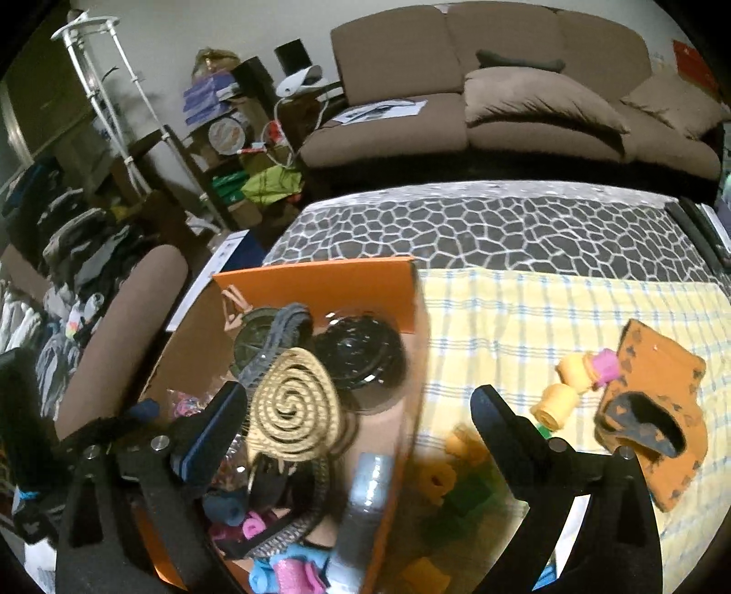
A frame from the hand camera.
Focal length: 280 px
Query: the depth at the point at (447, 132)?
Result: The point at (447, 132) sits about 0.717 metres away.
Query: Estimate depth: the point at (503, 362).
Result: Looks like 0.219 metres.
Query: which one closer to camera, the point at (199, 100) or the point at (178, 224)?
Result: That's the point at (178, 224).
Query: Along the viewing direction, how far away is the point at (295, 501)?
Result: That's 0.164 metres.
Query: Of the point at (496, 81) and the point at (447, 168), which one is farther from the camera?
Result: Farther: the point at (447, 168)
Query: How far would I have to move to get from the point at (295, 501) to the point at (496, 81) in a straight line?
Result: The distance is about 1.007 metres.
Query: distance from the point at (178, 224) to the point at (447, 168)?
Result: About 0.871 metres.
